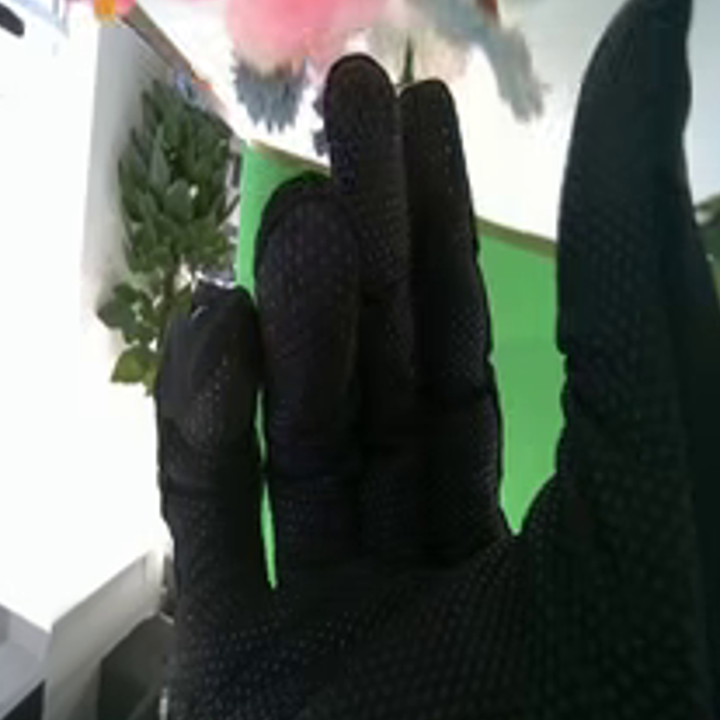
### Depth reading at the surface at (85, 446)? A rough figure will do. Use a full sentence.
Looking through the camera, the surface at (85, 446) is about 2.8 m away.

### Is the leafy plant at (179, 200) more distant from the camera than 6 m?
nope

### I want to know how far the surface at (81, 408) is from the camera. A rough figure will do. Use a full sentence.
Relative to the camera, the surface at (81, 408) sits at a depth of 2.7 m.

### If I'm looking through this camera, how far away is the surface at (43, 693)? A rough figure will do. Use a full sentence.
The picture puts the surface at (43, 693) at a depth of 2.7 m.

